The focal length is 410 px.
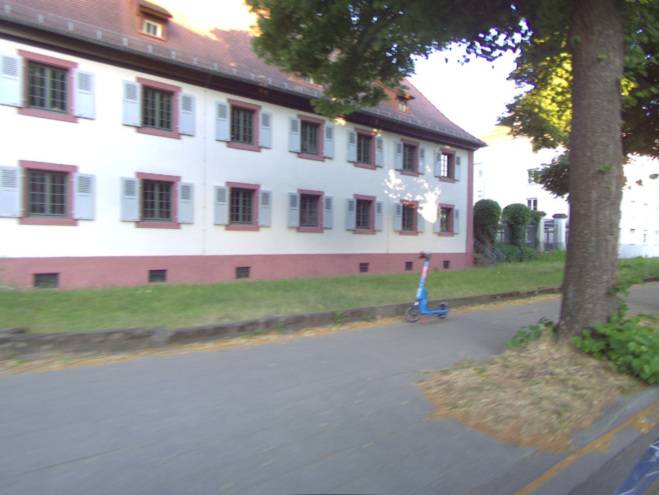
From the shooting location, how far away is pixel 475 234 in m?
25.6

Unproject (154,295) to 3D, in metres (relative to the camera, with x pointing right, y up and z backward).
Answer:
(-4.01, -1.05, -9.44)

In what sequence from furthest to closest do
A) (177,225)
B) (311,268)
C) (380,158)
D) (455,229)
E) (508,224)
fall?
(508,224), (455,229), (380,158), (311,268), (177,225)

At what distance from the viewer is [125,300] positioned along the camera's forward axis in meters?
8.93

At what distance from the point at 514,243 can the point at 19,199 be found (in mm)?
25959

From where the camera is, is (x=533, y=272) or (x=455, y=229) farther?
(x=455, y=229)

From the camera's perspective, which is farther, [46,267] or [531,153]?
[531,153]

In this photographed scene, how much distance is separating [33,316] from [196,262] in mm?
7548

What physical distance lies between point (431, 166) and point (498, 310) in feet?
47.8

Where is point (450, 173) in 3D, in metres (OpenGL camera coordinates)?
(6.94, 4.06, -23.22)

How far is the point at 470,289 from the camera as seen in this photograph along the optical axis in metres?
11.3

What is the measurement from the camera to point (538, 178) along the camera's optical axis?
54.4ft

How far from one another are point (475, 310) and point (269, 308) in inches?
167

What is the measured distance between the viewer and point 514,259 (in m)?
25.3

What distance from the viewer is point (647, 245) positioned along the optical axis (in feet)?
139

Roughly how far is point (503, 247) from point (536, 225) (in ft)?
17.7

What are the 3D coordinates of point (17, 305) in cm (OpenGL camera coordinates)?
(-586, -103, -776)

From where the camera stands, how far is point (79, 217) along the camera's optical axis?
12400 mm

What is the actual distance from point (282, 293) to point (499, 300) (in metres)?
5.24

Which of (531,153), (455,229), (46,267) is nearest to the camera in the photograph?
(46,267)

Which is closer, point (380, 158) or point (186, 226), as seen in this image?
point (186, 226)

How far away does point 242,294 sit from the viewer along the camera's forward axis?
9.20 m

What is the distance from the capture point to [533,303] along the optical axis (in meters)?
9.56
